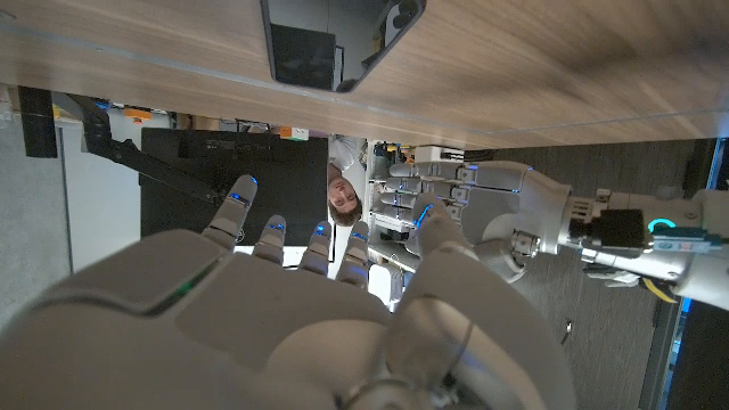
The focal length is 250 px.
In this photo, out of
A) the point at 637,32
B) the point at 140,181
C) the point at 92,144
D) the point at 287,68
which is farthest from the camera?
the point at 140,181

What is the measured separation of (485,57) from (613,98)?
0.178 m

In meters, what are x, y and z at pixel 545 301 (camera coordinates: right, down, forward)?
(1.144, 0.513, 1.557)

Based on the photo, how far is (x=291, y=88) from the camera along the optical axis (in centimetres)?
30.0

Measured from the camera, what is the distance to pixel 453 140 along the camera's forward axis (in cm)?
62.3

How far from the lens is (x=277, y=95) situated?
332 mm

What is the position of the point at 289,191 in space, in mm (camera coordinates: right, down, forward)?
(-241, -62, 871)

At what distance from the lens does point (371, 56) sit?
0.604 feet

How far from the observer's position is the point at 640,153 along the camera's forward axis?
3.708 feet

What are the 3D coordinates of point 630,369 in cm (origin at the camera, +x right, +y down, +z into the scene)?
(128.5, 69.4, 119.8)

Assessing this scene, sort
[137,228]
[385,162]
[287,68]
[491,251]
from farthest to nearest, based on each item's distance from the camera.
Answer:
[385,162] > [137,228] > [491,251] > [287,68]

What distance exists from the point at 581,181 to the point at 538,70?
59.67 inches

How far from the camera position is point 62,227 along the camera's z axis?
1.613 metres

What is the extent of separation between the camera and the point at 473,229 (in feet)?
0.919

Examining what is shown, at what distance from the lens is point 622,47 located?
0.167m

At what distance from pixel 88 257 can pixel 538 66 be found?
255.1cm

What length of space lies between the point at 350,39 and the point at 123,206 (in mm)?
2270

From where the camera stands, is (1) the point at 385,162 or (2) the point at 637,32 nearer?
(2) the point at 637,32

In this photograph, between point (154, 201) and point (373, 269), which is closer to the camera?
point (154, 201)

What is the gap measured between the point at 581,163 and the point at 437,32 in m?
1.611

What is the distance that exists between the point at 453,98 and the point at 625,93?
157 millimetres

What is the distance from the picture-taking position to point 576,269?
141.1cm

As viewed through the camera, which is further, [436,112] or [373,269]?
[373,269]
